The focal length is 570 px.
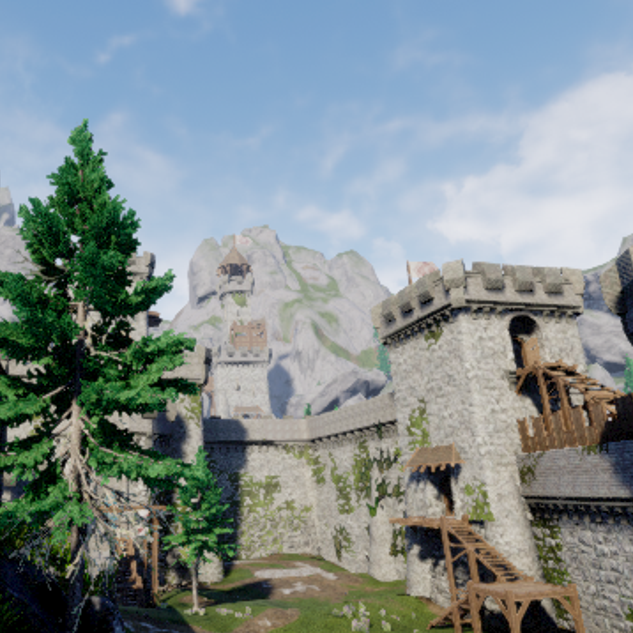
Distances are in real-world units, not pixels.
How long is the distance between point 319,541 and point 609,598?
40.2m

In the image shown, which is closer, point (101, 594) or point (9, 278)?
point (9, 278)

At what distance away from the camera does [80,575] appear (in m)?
9.00

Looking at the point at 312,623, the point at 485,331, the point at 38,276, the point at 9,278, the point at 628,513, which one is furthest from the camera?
the point at 485,331

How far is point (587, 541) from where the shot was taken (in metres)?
33.4

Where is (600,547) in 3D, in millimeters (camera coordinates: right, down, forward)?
(14310, 12049, 32450)

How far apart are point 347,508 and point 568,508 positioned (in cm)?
3071

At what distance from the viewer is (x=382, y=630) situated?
119ft

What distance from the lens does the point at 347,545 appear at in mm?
61103

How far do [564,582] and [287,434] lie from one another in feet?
127

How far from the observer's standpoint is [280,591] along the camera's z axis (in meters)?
48.6

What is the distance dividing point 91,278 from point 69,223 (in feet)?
7.29

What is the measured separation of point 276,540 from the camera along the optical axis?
65.4 metres

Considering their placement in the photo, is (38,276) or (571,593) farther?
(571,593)

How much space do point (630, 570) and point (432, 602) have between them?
15883mm

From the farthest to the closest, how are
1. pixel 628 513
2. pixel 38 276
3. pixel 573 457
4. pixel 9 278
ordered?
1. pixel 573 457
2. pixel 628 513
3. pixel 38 276
4. pixel 9 278

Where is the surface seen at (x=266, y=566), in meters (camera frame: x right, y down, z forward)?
(-5.54, 25.72, 57.86)

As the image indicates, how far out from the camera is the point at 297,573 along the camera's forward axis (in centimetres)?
5513

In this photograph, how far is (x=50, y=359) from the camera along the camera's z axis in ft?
35.5

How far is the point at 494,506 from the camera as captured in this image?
37.9 metres

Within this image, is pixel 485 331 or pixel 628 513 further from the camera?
pixel 485 331

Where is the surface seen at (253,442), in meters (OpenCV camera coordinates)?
(-7.99, 15.34, 67.91)

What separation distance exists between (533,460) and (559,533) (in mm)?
4207
